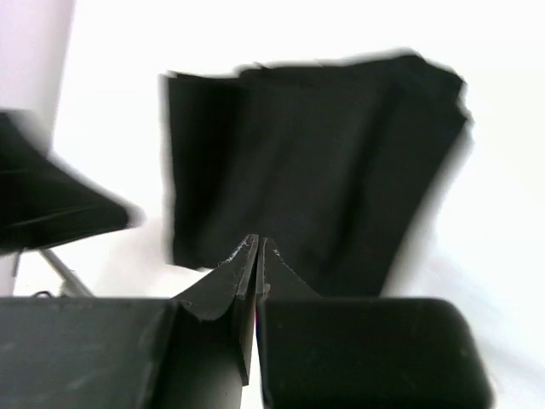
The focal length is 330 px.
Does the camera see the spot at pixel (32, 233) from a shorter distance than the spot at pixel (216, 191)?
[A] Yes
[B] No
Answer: A
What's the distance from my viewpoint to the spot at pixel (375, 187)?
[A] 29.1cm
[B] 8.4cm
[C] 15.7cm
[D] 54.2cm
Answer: A
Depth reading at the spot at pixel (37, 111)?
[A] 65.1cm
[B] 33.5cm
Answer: A
